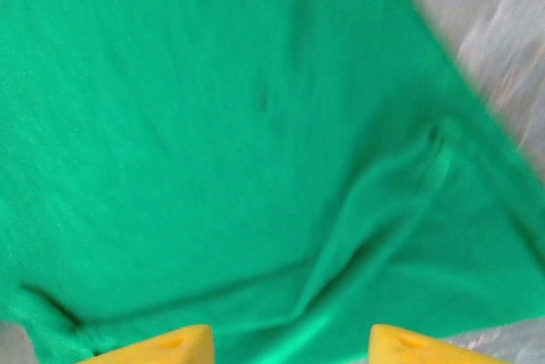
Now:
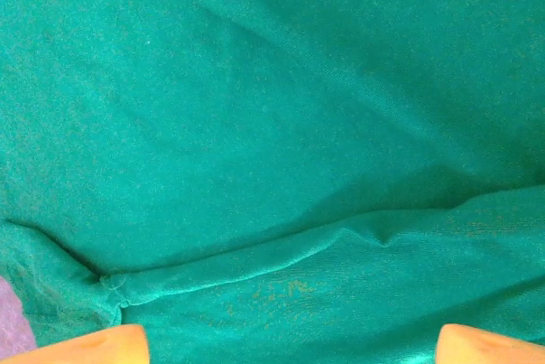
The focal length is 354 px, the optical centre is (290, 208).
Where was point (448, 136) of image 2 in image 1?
[445, 275]
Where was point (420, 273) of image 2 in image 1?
out of view
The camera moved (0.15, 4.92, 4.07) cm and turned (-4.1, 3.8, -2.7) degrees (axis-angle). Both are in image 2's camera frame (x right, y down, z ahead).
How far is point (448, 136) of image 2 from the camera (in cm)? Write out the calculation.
In image 1: (445, 275)
Lens distortion: small
Without the rotation = (445, 275) rotated by (4.1, -3.8, 2.7) degrees = (414, 254)
Shift in y = 254 - 136 = 118 px
Pixels from centre = 254 - 208 = 46 px
Depth = (focal length · move down - pixels from centre · move ahead) / shift = (354 · 4.92 - 46 · 4.07) / 118 = (1741.68 - 187.22) / 118 = 1554.46 / 118 = 13.2 cm
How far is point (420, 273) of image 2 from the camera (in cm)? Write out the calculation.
In image 1: out of view, so can't triangulate
Depth ≈ 15.4 cm
